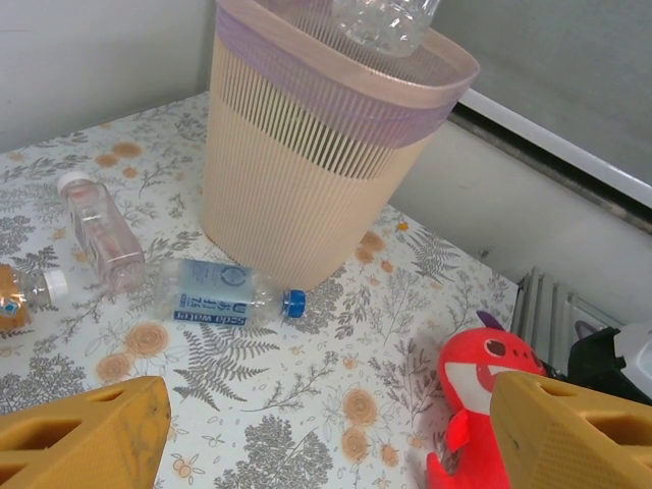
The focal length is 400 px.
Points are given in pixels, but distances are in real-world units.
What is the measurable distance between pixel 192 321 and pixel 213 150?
191mm

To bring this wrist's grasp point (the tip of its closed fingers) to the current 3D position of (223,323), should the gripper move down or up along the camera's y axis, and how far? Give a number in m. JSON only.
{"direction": "down", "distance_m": 0.051}

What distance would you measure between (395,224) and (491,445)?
0.392 m

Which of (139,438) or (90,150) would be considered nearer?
(139,438)

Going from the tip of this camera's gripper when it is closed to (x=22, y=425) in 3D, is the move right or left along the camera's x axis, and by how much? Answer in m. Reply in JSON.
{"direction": "left", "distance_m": 0.055}

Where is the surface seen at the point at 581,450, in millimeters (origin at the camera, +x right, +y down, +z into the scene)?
(41, 32, 62)

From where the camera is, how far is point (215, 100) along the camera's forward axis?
0.403 meters

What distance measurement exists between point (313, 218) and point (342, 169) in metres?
0.067

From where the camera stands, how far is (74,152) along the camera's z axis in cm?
56.6

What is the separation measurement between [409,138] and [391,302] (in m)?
0.269

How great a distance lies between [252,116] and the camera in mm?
370

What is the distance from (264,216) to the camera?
438mm

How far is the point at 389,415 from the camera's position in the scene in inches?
17.44

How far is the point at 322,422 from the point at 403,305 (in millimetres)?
220

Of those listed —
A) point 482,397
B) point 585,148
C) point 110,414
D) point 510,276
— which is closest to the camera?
point 110,414

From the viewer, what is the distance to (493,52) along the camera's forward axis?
64.9 cm

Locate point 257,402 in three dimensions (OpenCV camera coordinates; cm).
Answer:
(-6.5, 16.0, 40.3)

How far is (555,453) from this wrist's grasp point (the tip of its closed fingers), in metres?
0.046

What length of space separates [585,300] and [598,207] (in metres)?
0.195

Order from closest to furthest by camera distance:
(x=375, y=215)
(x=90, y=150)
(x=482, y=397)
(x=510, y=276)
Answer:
1. (x=482, y=397)
2. (x=375, y=215)
3. (x=90, y=150)
4. (x=510, y=276)

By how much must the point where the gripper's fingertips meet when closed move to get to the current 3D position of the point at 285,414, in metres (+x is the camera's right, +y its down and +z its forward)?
(-0.038, 0.137, 0.312)

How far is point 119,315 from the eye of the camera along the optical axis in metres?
0.420

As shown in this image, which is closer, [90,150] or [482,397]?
[482,397]

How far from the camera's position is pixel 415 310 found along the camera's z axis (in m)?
0.572

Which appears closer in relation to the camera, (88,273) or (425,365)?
(88,273)

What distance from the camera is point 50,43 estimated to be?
0.551 m

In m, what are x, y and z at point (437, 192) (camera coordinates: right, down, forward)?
(0.240, -0.109, 0.831)
